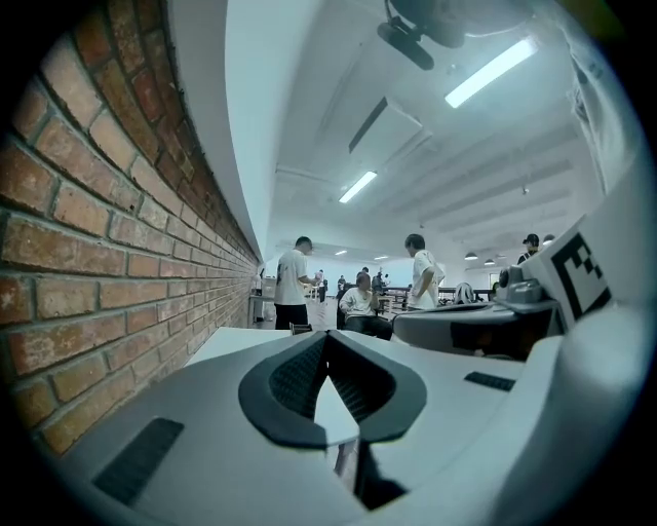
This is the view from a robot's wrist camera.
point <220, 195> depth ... 61.8 centimetres
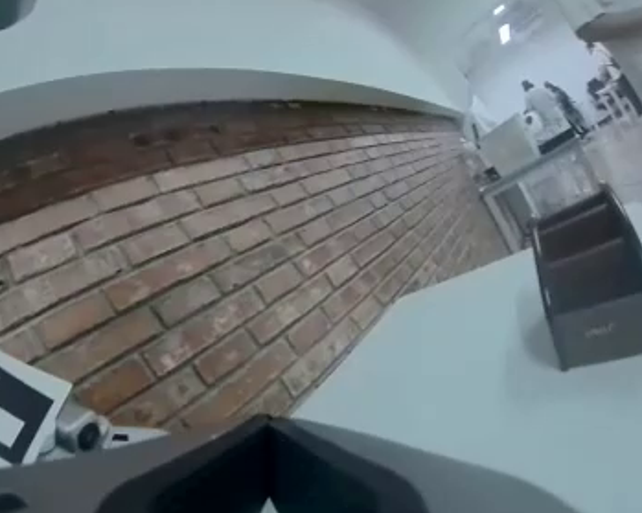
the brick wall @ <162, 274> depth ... 41.2 centimetres
